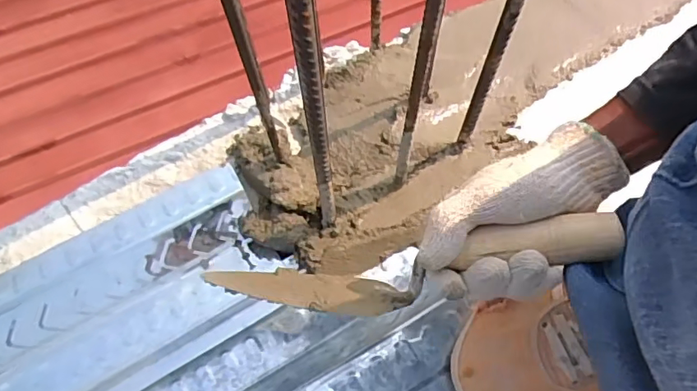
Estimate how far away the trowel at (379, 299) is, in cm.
40.2
